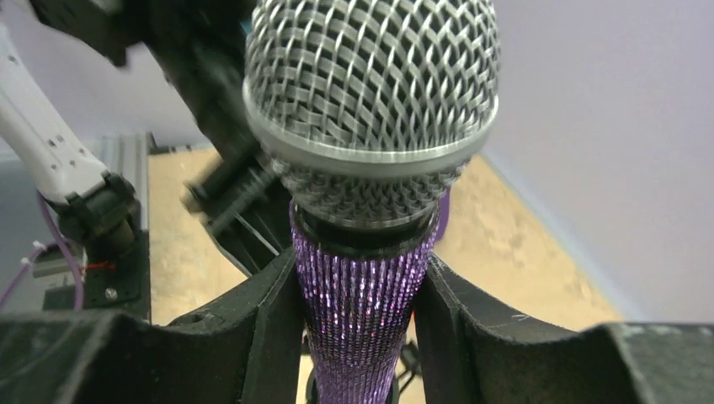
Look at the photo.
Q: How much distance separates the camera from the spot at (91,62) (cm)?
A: 62.4
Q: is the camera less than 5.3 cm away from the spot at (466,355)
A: no
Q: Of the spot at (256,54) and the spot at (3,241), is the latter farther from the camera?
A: yes
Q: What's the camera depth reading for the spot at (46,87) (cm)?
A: 62.7
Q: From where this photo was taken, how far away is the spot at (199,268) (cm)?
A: 56.6
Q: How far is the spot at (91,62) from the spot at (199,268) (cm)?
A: 41.2
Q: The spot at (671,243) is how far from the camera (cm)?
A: 55.2
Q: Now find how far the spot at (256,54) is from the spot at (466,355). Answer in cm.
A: 7.0
